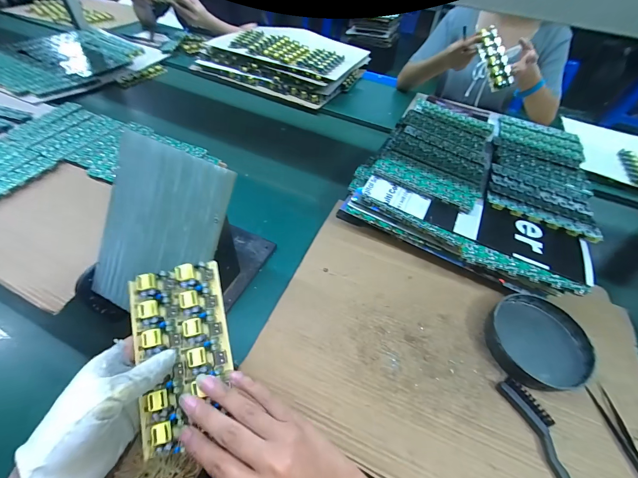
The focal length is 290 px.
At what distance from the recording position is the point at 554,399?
0.39m

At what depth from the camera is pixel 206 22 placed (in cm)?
113.8

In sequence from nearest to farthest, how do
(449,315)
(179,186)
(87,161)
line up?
(179,186) < (449,315) < (87,161)

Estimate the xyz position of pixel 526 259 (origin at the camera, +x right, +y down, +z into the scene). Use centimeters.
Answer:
(31.3, 3.1, 43.3)

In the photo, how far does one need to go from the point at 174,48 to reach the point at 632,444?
5.180 feet

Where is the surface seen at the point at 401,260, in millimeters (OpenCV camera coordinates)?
(149, 38, 517)

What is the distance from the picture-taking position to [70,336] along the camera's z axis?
4.300ft

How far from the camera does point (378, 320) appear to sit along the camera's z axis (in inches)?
17.59

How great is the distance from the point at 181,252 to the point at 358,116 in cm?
71.1

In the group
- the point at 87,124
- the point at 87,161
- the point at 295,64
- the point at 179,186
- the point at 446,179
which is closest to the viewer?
the point at 179,186

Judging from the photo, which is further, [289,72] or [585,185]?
[289,72]

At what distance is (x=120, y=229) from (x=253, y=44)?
845mm

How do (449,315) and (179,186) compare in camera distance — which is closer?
(179,186)

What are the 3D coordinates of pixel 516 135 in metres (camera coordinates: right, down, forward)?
(0.452, -0.237, 0.658)

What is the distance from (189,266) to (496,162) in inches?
24.17

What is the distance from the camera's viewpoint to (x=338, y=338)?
424 millimetres

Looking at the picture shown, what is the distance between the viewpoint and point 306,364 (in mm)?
398

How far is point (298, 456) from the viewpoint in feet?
0.86

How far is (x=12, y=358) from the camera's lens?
1201 millimetres

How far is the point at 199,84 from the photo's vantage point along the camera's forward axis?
94.5cm

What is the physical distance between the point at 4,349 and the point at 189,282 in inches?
60.14

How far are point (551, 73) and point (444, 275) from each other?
85.3cm

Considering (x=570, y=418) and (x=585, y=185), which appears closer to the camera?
(x=570, y=418)
